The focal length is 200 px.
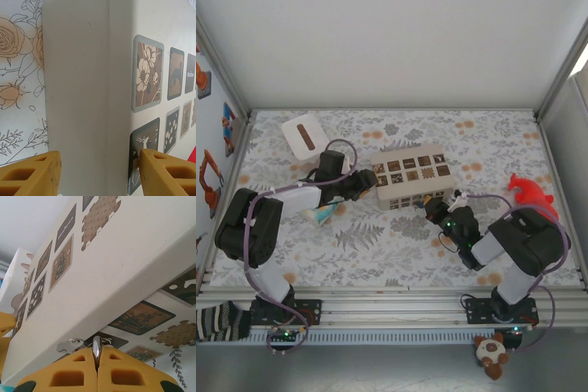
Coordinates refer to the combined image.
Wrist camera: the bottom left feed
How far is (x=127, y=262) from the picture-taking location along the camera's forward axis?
0.08m

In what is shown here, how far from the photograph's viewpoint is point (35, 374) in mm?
70

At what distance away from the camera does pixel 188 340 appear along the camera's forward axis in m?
0.13

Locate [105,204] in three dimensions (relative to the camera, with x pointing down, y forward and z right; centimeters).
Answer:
(-5.6, 12.2, 0.4)

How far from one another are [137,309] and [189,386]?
0.232ft

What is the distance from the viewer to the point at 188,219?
0.203 ft

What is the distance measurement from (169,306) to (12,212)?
26.37 inches

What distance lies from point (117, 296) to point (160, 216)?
0.117 ft

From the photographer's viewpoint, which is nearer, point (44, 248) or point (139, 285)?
point (139, 285)

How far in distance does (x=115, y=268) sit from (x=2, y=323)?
6.80 inches

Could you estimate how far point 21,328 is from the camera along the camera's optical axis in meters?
0.19

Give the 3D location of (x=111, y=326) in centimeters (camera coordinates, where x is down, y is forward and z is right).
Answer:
(1.8, 10.9, 0.7)

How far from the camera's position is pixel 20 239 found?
73.9cm

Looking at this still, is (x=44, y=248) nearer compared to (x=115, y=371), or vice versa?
(x=115, y=371)

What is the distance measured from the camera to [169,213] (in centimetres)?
6.9

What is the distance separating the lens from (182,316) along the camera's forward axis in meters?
0.11

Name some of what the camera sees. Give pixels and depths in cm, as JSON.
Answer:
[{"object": "key", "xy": [95, 349], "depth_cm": 8.9}]

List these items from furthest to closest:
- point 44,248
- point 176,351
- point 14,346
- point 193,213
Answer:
1. point 44,248
2. point 14,346
3. point 176,351
4. point 193,213
